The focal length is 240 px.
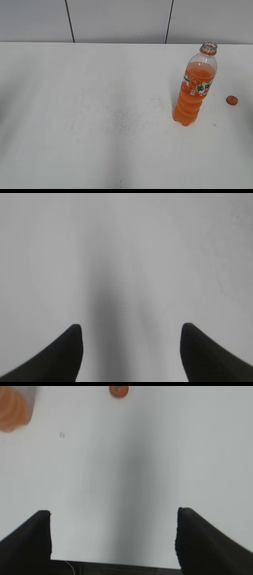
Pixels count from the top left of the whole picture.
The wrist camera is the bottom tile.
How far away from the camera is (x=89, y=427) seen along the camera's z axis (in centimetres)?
36.4

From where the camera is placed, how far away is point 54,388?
1.192ft

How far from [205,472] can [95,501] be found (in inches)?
6.84

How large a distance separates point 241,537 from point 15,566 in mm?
367

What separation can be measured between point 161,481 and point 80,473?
122 millimetres

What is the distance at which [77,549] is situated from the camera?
0.348 meters

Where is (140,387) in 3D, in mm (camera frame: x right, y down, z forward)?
(22, -146, 378)

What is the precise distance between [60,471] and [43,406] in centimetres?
10.1

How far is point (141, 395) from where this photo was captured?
0.377 m

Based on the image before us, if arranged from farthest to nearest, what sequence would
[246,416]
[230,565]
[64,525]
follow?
[246,416], [64,525], [230,565]

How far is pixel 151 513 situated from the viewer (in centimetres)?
36.4

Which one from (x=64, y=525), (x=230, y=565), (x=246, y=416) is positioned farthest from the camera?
(x=246, y=416)

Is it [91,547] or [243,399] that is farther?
[243,399]

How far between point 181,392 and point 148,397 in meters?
0.052

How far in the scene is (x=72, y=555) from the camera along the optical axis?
0.347m

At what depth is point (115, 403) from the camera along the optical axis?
14.63 inches

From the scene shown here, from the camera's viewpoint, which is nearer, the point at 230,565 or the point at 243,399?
the point at 230,565

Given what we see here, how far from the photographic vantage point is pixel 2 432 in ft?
1.147

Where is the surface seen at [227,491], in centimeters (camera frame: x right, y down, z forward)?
(15.4, 1.7, 37.9)

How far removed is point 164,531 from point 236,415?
215mm

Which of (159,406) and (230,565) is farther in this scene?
(159,406)

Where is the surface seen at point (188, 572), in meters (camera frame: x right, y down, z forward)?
(0.027, 0.040, 0.108)

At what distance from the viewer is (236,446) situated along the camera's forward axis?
1.267 feet
